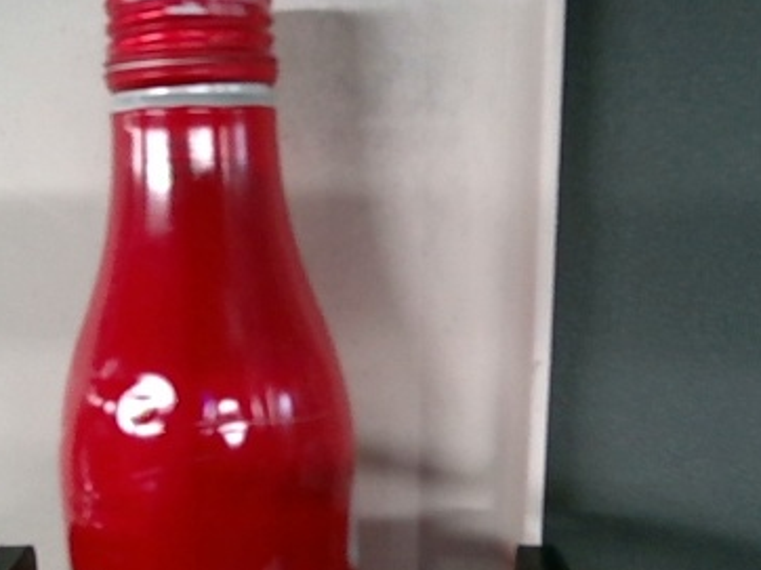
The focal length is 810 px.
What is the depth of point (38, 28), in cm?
17.7
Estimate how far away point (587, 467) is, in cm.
16.6
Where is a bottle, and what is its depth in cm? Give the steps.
Pixel: (209, 419)
Edges: (70, 378), (339, 372)
Span in the image = sqrt((339 - 70)**2 + (378 - 372)**2) = 269 px
Real span ~ 4.5 cm
Distance = focal length * real span / span in the image = 810 * 4.5 / 269 = 13.6 cm
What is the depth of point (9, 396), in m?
0.192
